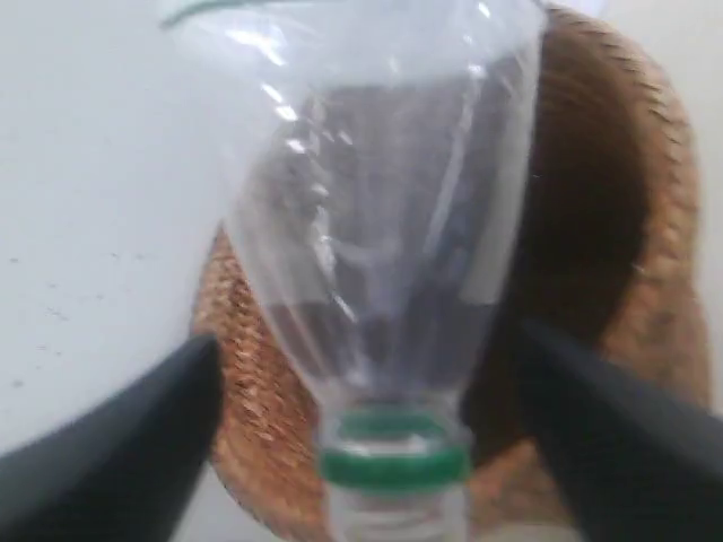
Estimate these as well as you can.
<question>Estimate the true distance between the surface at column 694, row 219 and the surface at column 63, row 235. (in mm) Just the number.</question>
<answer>269</answer>
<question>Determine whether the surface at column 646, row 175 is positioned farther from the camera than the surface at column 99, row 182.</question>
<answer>no</answer>
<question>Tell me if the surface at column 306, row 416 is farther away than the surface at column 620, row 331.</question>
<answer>yes</answer>
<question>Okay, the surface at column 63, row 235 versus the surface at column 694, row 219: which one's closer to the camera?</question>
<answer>surface at column 694, row 219</answer>
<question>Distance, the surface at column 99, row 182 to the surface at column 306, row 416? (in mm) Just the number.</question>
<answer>161</answer>
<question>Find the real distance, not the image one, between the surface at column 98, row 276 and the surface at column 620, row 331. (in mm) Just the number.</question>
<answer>240</answer>
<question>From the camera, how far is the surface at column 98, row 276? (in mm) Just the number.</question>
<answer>283</answer>
